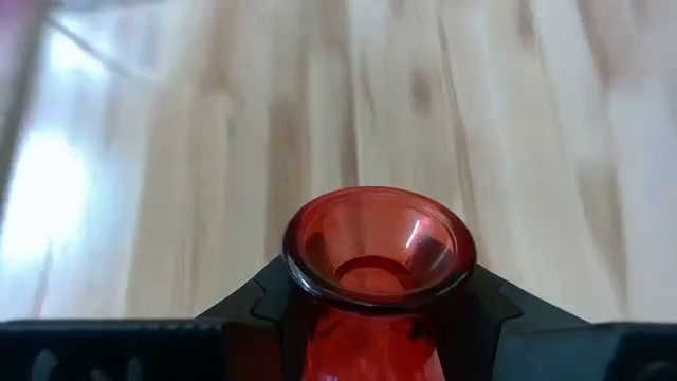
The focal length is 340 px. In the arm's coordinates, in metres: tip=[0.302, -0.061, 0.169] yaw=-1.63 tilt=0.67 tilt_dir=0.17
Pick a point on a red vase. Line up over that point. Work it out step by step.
Red vase: pixel (379, 247)
Going straight down, the gripper lands at: (372, 253)
Error right in the image ≈ 0.003 m
Error up in the image ≈ 0.000 m
Image right, in the arm's axes = (cos(yaw), sin(yaw)) = (cos(-1.63), sin(-1.63)) = (-0.059, -0.998)
Image up, in the arm's axes = (-sin(yaw), cos(yaw)) = (0.998, -0.059)
Move = error right * image right + error up * image up = 0.003 * (-0.059, -0.998) + 0.000 * (0.998, -0.059) = (0.000, -0.003) m
Goal = tip + move = (0.302, -0.061) + (0.000, -0.003) = (0.302, -0.064) m
Length of the move = sqrt(0.000^2 + (-0.003)^2) = 0.003 m
Lined up already (within 0.02 m)? 0.003 < 0.02, so yes
